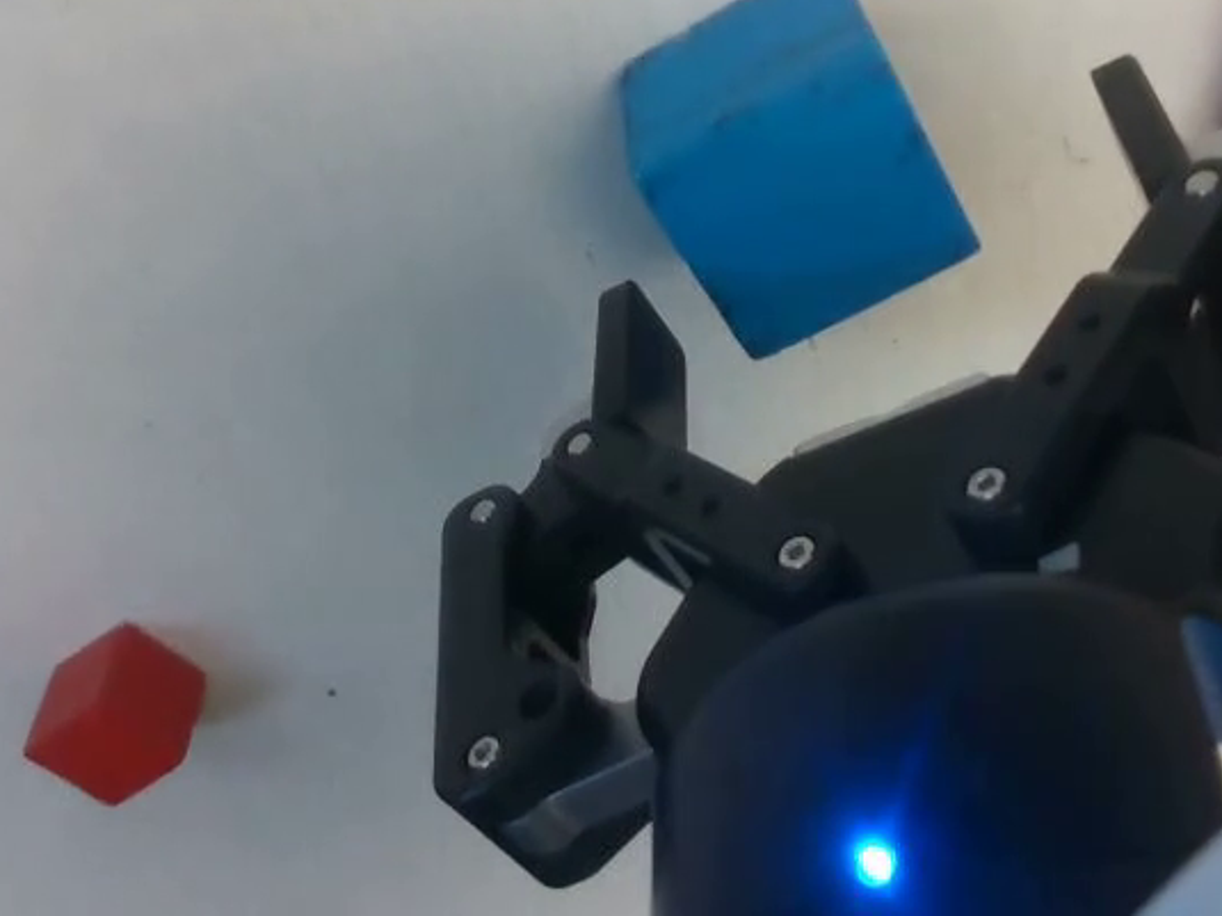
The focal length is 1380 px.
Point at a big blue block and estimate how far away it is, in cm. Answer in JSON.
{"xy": [786, 167], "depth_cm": 24.5}
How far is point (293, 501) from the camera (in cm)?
34.8
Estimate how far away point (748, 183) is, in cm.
24.6
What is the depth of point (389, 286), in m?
0.315
